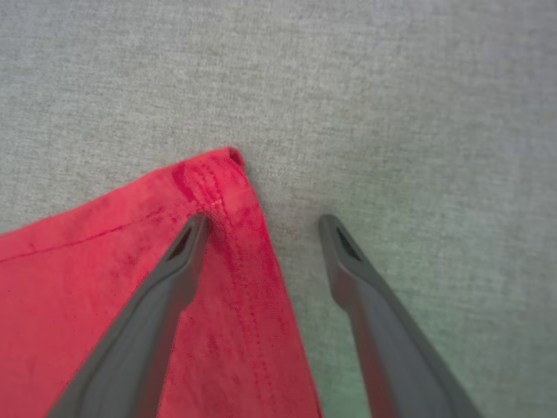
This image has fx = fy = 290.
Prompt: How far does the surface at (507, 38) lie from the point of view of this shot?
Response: 102 mm

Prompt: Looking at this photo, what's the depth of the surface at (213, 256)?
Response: 101 mm

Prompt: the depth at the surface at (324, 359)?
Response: 97 mm

